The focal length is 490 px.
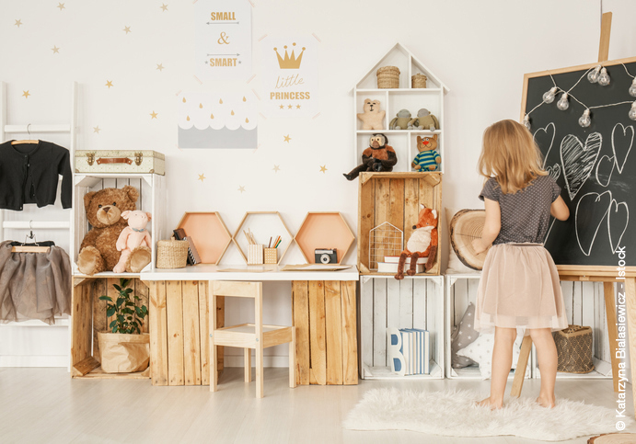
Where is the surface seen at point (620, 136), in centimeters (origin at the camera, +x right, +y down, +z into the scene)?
(137, -39, 220)

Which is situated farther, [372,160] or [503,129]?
[372,160]

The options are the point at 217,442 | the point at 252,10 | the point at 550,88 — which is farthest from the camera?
the point at 252,10

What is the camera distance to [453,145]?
3002 millimetres

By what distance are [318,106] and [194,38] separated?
889 millimetres

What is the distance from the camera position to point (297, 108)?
3.02 m

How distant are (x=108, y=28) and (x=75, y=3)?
10.4 inches

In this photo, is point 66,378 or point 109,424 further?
point 66,378

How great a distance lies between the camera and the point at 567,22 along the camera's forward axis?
117 inches

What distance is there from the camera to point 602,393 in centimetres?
245

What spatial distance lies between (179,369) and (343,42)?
7.06 feet

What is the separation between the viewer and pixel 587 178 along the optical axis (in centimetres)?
227

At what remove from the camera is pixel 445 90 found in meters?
2.95

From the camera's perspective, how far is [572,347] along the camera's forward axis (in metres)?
2.70

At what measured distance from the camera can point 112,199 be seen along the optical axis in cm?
295

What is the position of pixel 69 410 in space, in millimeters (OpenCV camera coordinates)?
(-1147, 871, 2238)

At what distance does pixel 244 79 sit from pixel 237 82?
5 cm

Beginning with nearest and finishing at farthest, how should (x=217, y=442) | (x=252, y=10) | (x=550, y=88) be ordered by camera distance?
(x=217, y=442) → (x=550, y=88) → (x=252, y=10)

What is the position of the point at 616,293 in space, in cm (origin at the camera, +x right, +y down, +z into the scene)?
(173, 42, 282)

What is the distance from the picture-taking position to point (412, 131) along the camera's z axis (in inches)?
115

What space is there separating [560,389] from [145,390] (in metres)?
2.16

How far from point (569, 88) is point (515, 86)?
0.64m
